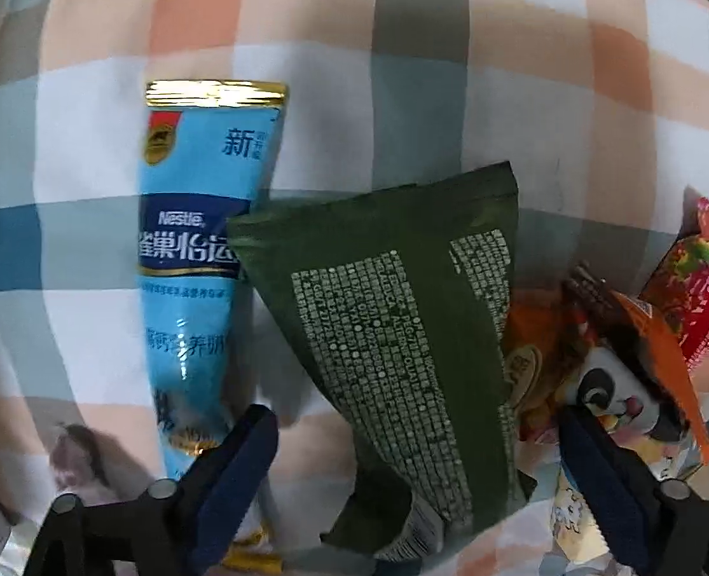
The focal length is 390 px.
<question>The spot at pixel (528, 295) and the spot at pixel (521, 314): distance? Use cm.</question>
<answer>1.0 centimeters</answer>
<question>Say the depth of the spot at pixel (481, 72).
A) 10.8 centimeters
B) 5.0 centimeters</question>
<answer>A)</answer>
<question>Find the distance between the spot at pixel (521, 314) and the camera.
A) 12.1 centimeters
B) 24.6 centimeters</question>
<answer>A)</answer>
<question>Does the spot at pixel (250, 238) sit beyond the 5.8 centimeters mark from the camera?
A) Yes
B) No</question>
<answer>A)</answer>
